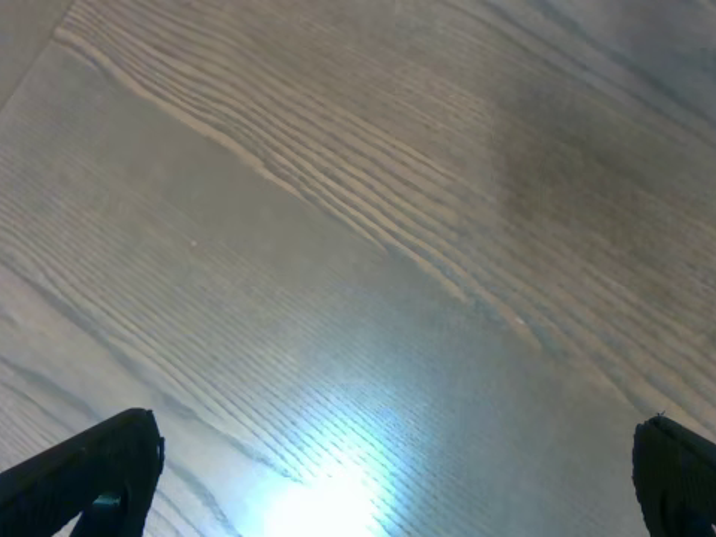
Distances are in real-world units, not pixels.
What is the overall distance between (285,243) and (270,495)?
0.20 metres

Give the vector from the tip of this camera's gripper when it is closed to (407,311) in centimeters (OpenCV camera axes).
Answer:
(3.2, -0.1, 27.6)

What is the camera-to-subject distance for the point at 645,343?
33.0 cm

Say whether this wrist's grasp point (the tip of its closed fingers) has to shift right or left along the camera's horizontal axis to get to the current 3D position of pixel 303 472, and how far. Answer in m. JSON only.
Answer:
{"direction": "left", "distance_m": 0.048}

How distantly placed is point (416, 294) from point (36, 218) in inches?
13.63

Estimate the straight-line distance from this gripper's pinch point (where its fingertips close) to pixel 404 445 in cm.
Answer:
28.3

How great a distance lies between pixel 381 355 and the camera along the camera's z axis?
1.217 feet

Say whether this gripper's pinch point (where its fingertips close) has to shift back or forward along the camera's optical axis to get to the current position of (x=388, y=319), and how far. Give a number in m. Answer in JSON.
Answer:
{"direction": "forward", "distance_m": 0.278}

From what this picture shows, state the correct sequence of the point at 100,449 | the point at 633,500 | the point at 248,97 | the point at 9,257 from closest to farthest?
the point at 100,449, the point at 633,500, the point at 248,97, the point at 9,257

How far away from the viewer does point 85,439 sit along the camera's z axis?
8.1cm

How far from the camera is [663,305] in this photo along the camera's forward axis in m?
0.33

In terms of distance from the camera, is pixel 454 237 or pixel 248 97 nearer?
pixel 454 237

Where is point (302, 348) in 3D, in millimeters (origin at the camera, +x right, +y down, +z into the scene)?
(-43, 62, 385)

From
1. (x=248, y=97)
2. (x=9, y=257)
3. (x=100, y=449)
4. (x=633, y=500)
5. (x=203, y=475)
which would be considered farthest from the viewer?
(x=9, y=257)

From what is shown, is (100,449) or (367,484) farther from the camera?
(367,484)

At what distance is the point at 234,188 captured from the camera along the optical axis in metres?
0.41

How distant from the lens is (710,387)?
318mm

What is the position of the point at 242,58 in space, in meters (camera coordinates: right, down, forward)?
(-0.099, -0.181, 0.428)

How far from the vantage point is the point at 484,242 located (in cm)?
36.4

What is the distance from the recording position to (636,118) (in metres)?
0.35

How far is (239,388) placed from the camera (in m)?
0.39

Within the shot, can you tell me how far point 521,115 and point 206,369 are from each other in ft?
1.05

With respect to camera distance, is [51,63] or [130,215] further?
[51,63]

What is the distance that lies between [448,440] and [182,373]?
218mm

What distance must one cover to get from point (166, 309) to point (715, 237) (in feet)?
1.41

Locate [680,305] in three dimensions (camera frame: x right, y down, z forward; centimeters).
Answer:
(23.2, 2.6, 32.8)

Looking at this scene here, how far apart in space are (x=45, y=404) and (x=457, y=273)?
0.36 m
